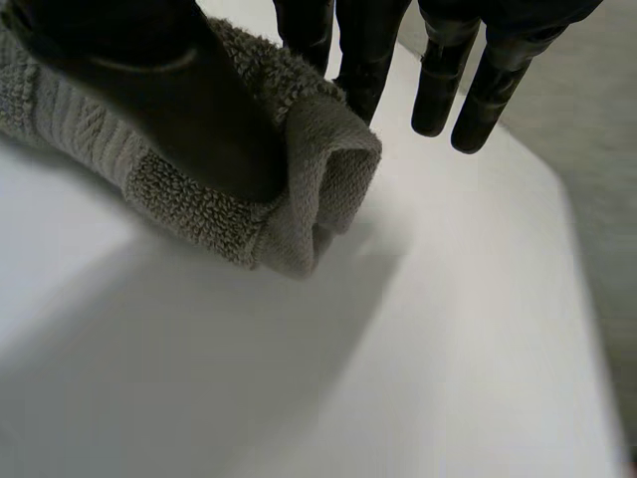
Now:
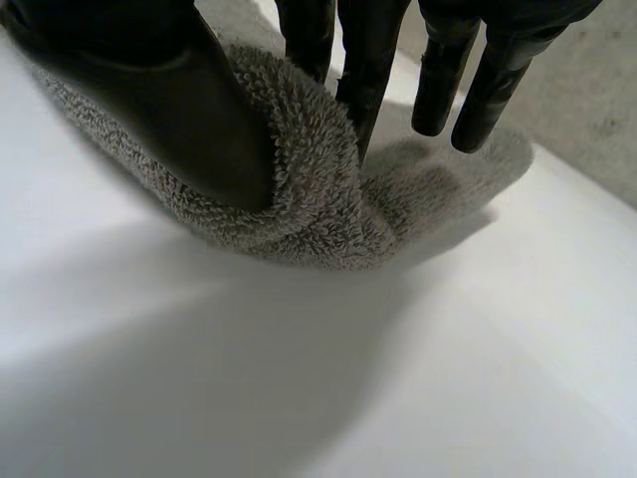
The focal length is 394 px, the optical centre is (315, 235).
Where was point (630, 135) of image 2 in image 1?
out of view
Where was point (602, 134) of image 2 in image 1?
out of view
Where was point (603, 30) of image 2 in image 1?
out of view
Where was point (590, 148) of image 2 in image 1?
out of view
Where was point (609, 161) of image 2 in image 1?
out of view
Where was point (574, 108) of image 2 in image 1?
out of view
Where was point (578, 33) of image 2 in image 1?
out of view
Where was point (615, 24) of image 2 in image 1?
out of view
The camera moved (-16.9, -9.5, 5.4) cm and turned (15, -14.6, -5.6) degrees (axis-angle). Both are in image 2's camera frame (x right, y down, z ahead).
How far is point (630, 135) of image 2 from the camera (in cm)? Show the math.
In image 1: out of view, so can't triangulate
Depth by eye: about 54.9 cm
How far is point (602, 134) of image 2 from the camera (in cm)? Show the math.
In image 1: out of view, so can't triangulate
Depth by eye: about 56.9 cm
